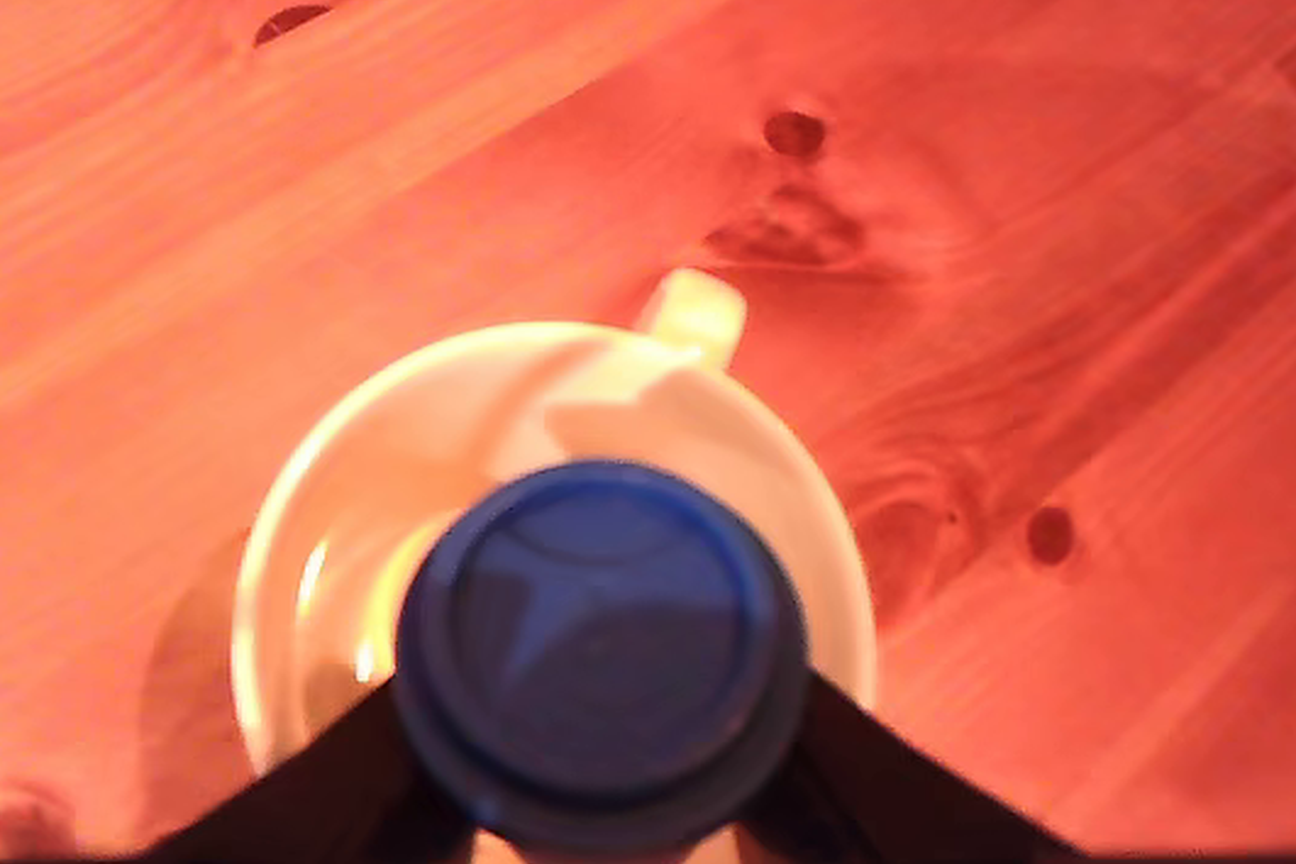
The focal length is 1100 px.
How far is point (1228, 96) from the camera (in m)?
0.29
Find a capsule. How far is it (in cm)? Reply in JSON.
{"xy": [599, 643], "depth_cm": 8.9}
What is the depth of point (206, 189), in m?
0.24
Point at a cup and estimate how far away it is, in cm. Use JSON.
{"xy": [328, 535], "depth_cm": 14.9}
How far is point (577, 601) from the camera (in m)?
0.09
